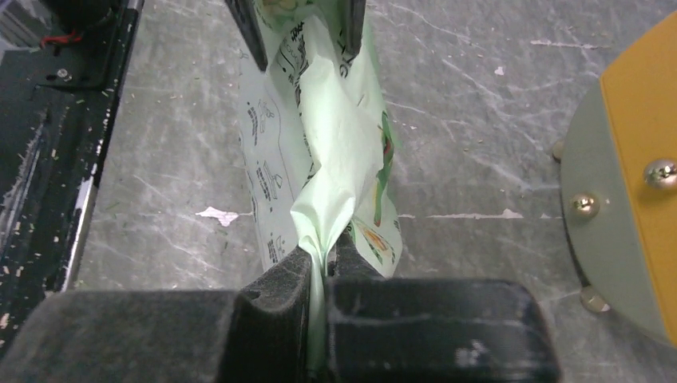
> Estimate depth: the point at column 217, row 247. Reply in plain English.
Looking through the camera, the point at column 217, row 247 is about 331 mm away.
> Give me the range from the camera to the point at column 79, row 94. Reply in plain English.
The point at column 79, row 94 is at a depth of 374 mm.
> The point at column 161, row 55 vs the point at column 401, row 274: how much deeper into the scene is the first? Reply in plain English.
Measured from the camera, the point at column 161, row 55 sits behind the point at column 401, row 274 by 66 mm.
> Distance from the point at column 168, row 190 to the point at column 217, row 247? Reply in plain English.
The estimated distance from the point at column 168, row 190 to the point at column 217, row 247 is 79 mm.
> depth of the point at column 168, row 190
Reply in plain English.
The picture puts the point at column 168, row 190 at a depth of 347 mm.
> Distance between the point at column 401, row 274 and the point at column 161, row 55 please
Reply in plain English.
The distance of the point at column 401, row 274 from the point at column 161, row 55 is about 363 mm.
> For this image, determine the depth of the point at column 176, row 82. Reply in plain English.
The distance from the camera to the point at column 176, row 82 comes out to 387 mm.
